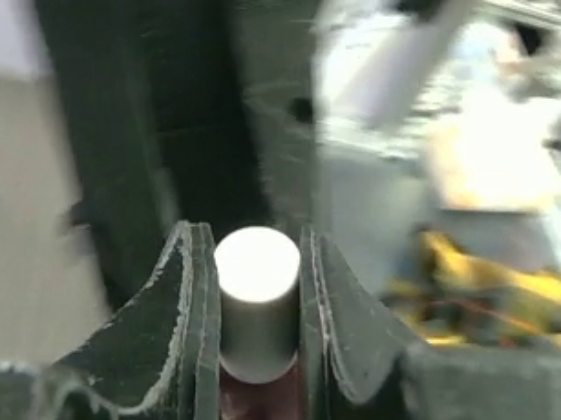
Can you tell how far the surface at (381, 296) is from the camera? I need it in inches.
28.7 in

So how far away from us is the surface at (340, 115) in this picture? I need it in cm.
88.4 cm

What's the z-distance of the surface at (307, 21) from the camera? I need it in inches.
6.5 in

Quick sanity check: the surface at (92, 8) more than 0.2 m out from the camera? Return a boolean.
False

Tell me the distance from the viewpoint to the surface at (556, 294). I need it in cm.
69.3 cm

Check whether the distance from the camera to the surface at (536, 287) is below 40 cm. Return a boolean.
False

